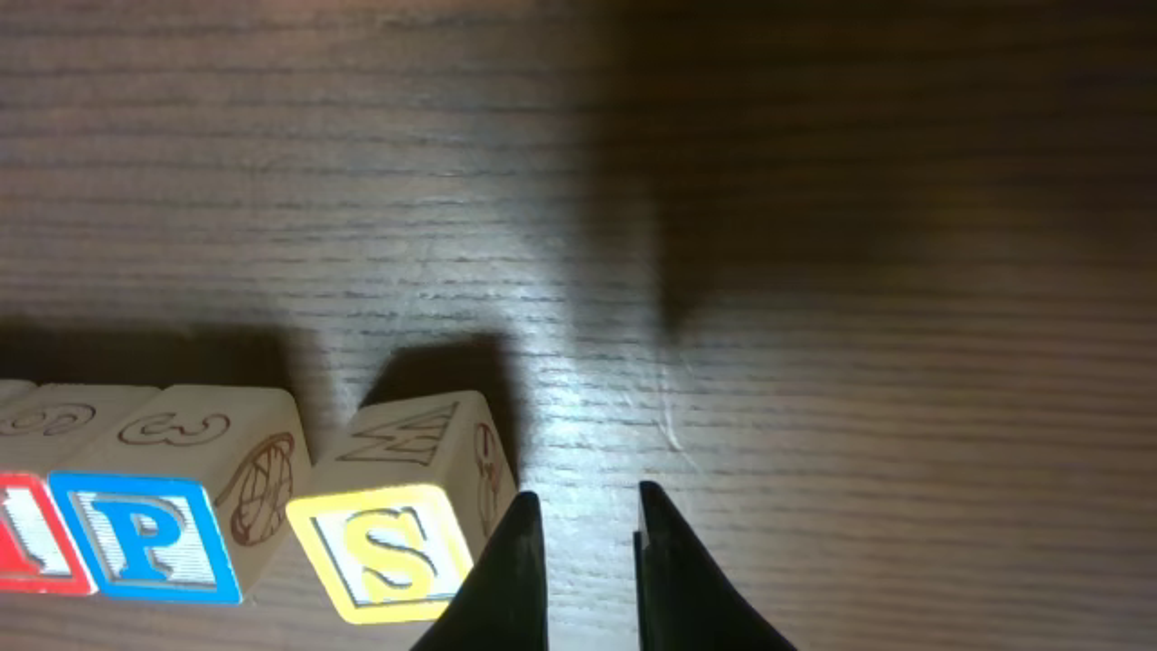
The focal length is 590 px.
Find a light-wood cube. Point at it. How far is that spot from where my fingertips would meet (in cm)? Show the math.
Where the fingertips would meet: pixel (571, 538), depth ≈ 9.5 cm
Light-wood cube: pixel (395, 516), depth ≈ 10.0 cm
Ahead = object depth - fingertip depth = 10.0 - 9.5 = 0.5 cm
Right of the fingertips ≈ -3.0 cm
Down from the fingertips ≈ -0.2 cm
Distance = √(ahead² + right² + down²) = √(0.5² + (-3.0)² + (-0.2)²) = 3.0 cm
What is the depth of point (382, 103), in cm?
10.0
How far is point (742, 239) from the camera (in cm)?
10.4
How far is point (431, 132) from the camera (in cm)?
10.1
